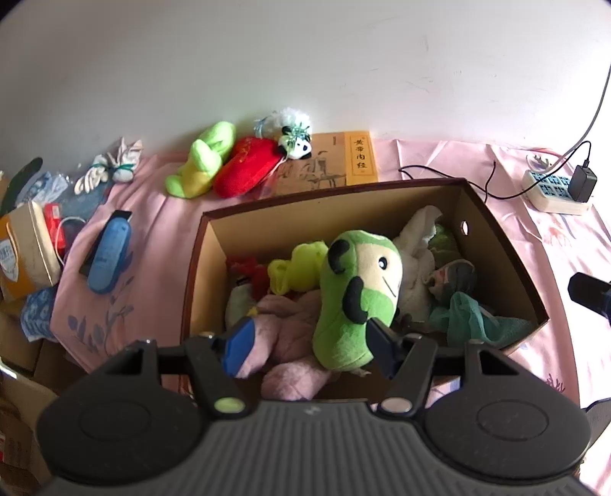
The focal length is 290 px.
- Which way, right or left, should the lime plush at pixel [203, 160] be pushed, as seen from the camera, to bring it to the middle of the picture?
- right
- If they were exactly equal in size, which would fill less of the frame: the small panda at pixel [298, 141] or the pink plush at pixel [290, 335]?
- the small panda
